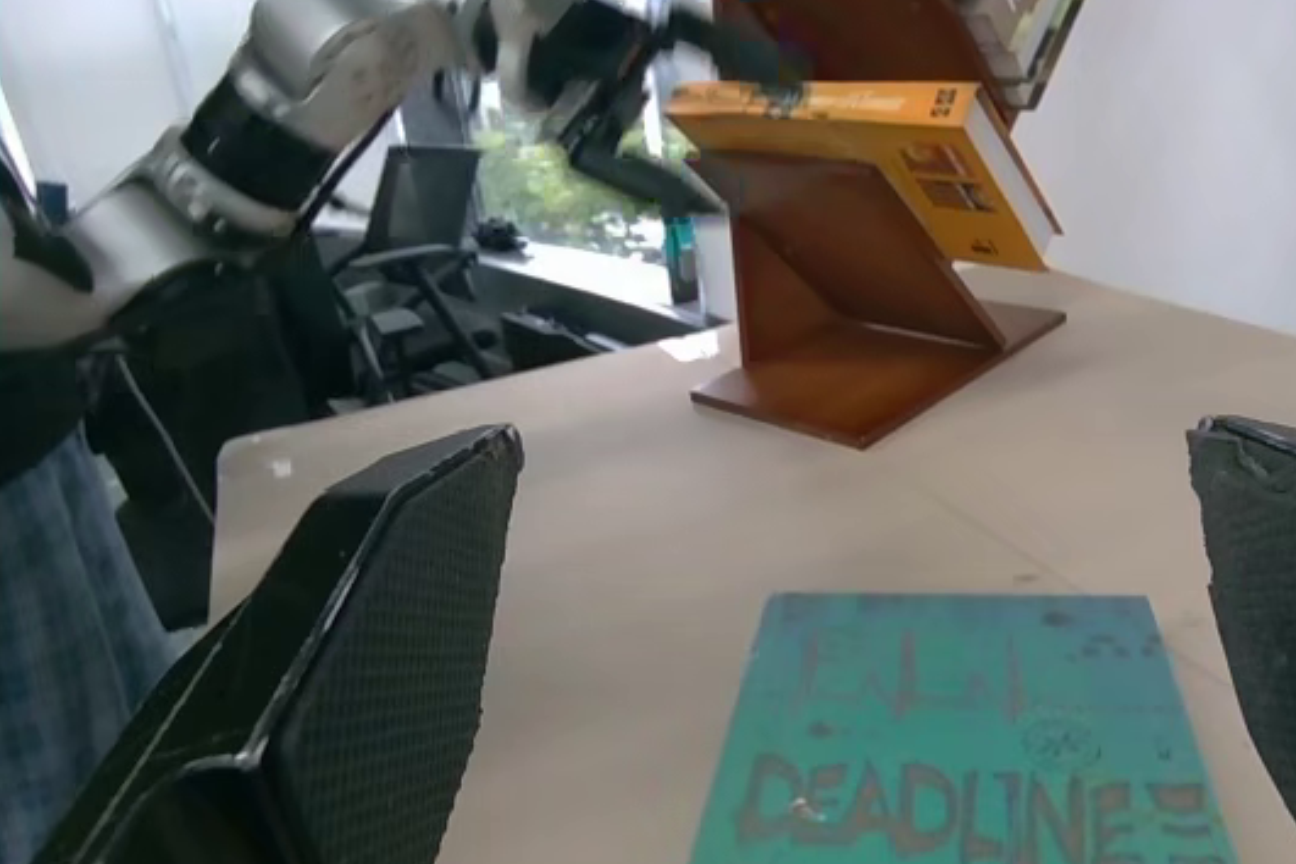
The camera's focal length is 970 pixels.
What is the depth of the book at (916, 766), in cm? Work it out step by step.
Actual size: about 16.2 cm
Opposite edges: (718, 766), (1204, 766)
Apparent size = 1204 - 718 = 486 px
Distance = focal length * actual size / apparent size = 970 * 16.2 / 486 = 32.3 cm
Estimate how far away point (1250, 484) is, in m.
0.09
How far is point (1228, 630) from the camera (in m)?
0.09
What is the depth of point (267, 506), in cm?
60.1
